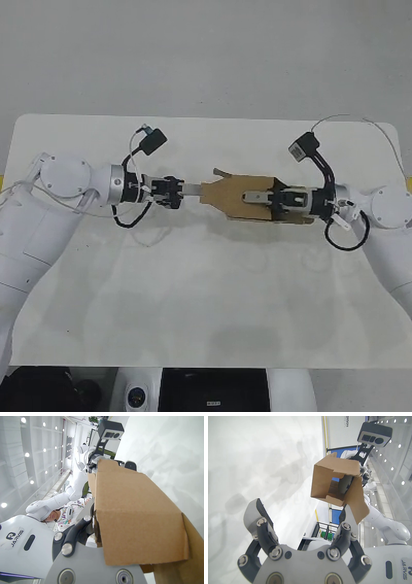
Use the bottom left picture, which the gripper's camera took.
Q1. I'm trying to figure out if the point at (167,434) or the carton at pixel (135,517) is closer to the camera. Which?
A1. the carton at pixel (135,517)

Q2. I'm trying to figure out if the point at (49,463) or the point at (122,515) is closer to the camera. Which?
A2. the point at (122,515)

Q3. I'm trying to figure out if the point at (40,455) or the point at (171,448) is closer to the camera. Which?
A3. the point at (171,448)

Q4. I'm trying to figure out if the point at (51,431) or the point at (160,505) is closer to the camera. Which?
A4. the point at (160,505)

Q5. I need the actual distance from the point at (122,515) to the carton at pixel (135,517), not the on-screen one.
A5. 0.4 in

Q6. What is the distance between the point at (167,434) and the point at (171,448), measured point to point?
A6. 2.0 in

